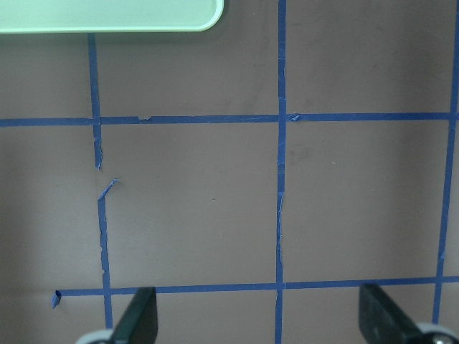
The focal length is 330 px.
1. Which side of the fingers is the green tray at (21, 16) on, and how far over in centimeters? Reply in plain English.
That's 27.2 centimetres left.
2. Is the green tray at (21, 16) still farther away than 10 centimetres along the line the tool tip is pointing?
Yes
